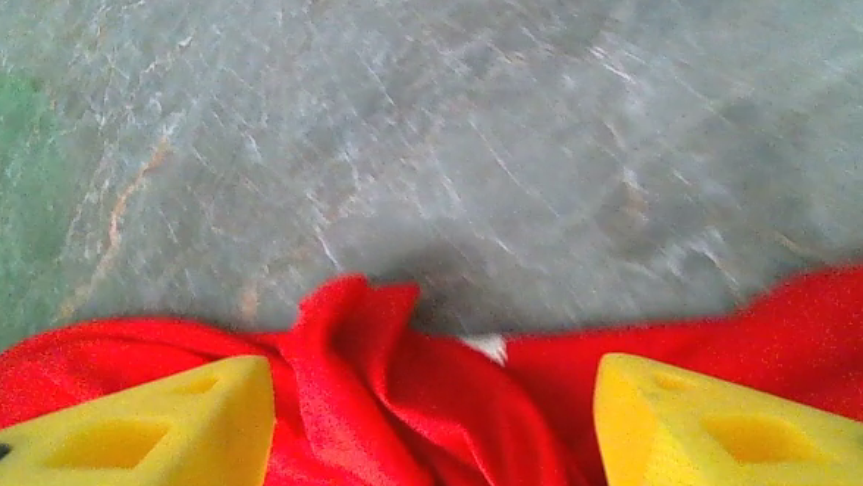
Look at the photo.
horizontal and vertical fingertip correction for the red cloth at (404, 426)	left 0.4 inches / down 3.6 inches
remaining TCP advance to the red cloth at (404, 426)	2.6 inches
